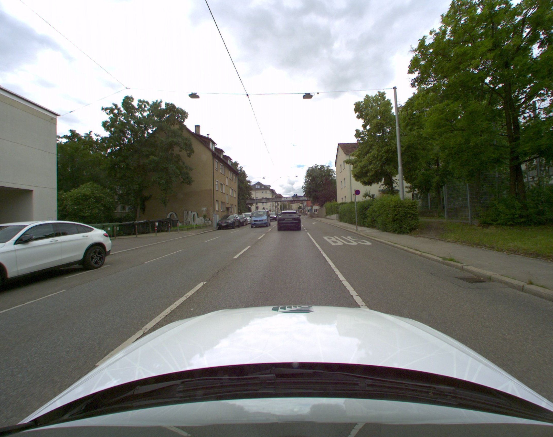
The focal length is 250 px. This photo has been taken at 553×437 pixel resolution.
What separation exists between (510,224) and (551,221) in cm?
141

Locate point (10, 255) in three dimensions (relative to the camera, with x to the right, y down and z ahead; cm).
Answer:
(-594, 81, 590)

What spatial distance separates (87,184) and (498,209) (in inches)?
1632

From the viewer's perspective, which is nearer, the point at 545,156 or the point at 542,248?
the point at 542,248

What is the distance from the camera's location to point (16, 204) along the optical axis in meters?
18.5

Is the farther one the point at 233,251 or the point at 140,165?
the point at 140,165

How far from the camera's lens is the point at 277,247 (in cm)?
1093

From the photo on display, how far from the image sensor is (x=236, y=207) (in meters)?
47.2

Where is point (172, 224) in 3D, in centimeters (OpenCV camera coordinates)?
(-1054, 59, 2584)

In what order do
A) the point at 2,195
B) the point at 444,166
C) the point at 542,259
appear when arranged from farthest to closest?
the point at 2,195 > the point at 444,166 > the point at 542,259

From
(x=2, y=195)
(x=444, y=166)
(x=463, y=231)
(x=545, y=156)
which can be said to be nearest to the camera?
(x=545, y=156)

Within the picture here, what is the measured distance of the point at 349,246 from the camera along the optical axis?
10400mm

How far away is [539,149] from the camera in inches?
341

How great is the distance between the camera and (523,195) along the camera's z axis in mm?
10268

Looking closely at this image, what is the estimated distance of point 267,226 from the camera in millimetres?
27201

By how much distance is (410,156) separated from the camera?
69.6 ft

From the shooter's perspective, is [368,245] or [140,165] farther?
[140,165]

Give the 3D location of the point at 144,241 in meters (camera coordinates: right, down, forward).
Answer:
(-8.62, 1.47, 16.76)

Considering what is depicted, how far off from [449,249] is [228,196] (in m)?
36.6

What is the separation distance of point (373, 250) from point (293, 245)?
347 centimetres

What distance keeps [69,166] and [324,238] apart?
115 feet

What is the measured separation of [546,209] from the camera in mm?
9600

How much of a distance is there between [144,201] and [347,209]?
26.3m
